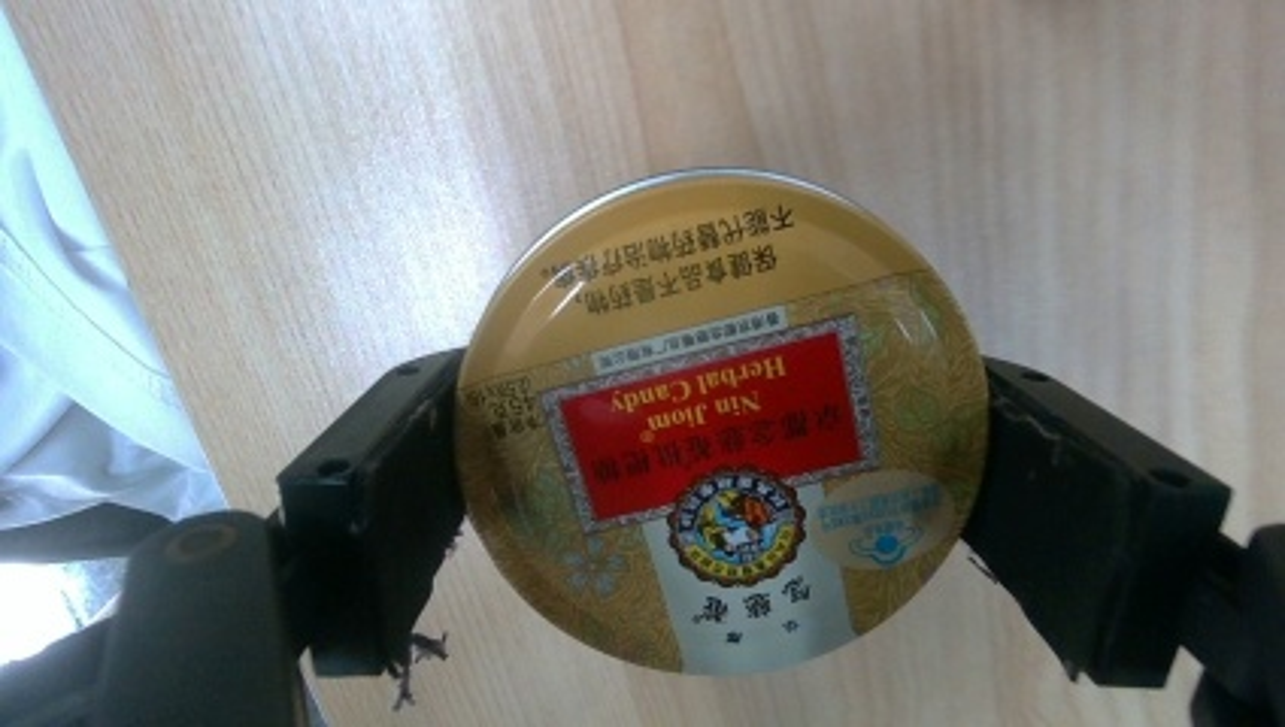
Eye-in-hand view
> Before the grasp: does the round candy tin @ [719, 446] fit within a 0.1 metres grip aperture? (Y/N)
Y
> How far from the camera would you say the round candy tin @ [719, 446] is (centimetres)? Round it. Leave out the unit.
8
